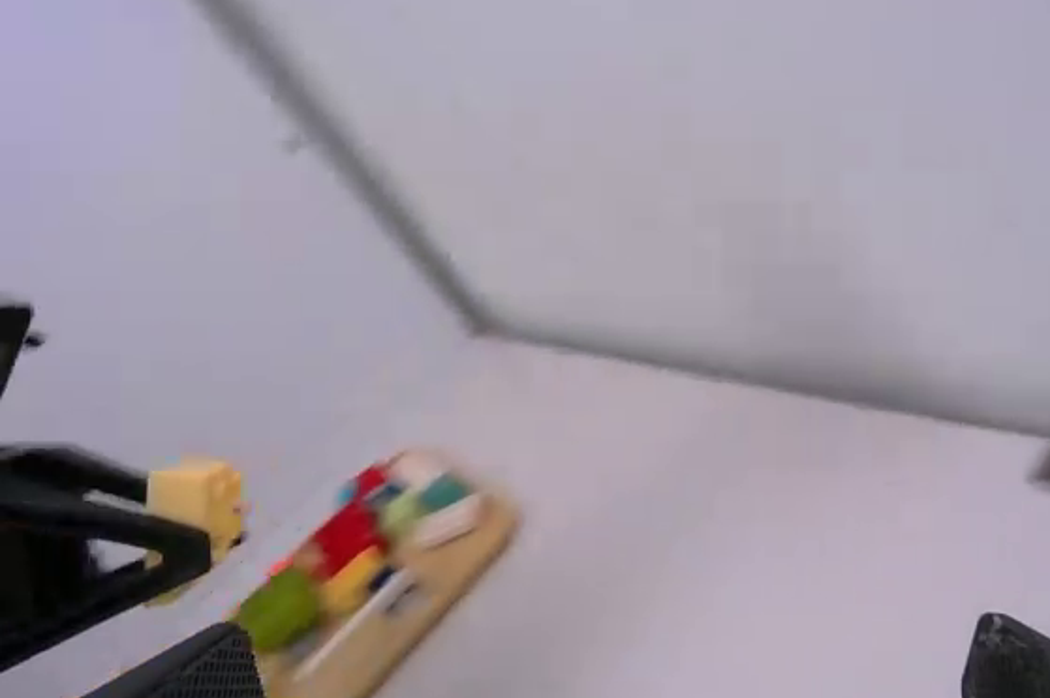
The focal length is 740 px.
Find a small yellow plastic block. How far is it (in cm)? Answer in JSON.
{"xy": [344, 591], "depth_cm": 61.7}
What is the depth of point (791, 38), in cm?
33.5
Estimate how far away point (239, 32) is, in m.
0.765
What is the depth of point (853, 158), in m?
0.356
